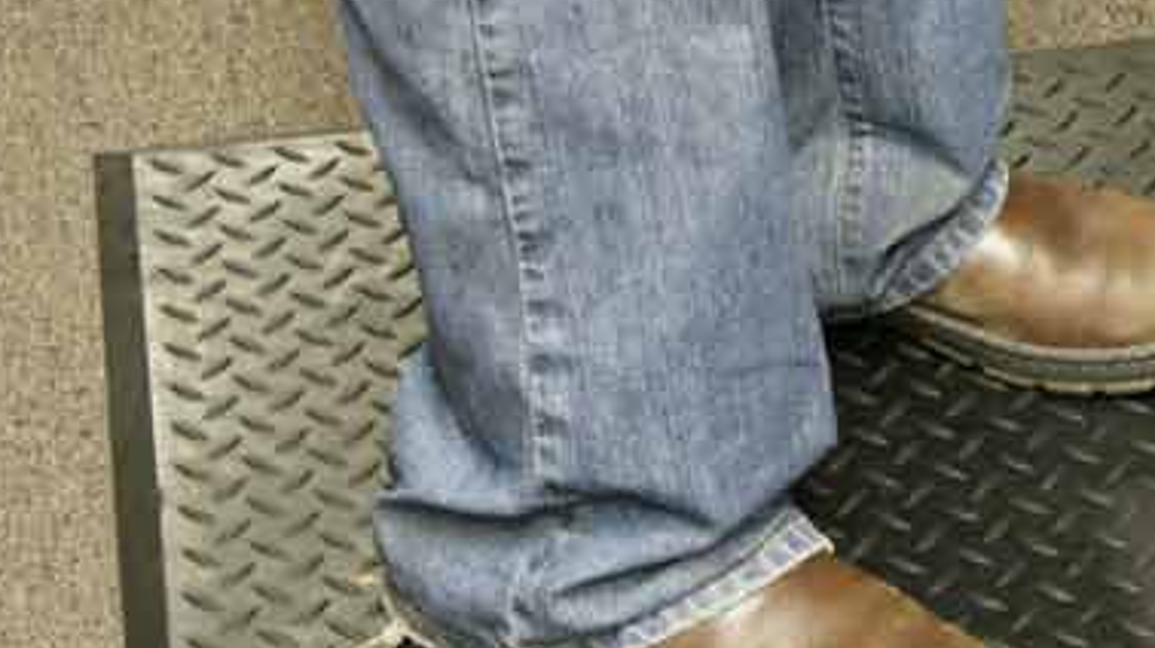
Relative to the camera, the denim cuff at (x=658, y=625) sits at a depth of 267 cm.
